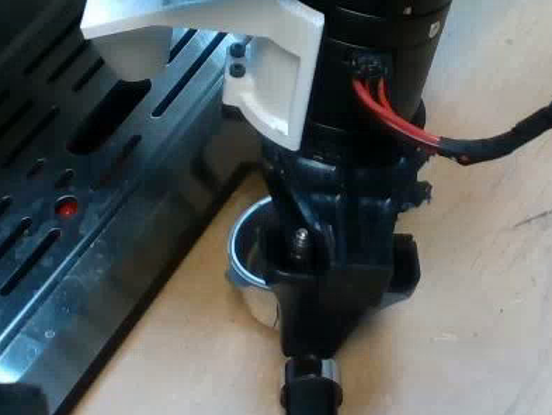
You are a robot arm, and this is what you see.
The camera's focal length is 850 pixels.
Nearer to camera: point 402,256, or the plain light wooden desk located at 533,311?
(1) the plain light wooden desk located at 533,311 (2) point 402,256
Answer:
(2)
Nearer to camera: point 48,111, or point 278,33?
(1) point 48,111 (2) point 278,33
Answer:
(2)
How far from the camera would you say point 273,397 is?
(1) 14.4 inches (2) 7.5 inches
Answer:
(1)
